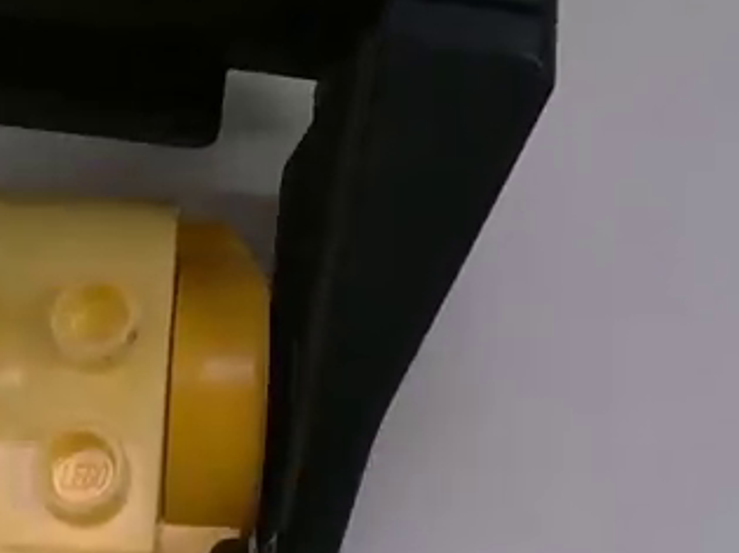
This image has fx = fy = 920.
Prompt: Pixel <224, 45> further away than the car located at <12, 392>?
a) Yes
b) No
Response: a

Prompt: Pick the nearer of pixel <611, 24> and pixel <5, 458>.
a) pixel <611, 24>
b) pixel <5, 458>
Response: b

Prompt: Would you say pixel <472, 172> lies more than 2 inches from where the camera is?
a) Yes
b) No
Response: a

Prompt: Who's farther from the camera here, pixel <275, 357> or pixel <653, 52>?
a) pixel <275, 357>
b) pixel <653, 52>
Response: b

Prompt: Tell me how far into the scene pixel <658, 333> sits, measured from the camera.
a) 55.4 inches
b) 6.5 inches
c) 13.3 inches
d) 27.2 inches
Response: b

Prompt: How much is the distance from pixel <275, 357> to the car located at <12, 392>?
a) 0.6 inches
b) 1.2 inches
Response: b

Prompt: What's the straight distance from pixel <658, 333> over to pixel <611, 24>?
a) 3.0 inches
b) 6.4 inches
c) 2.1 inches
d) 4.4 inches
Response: a

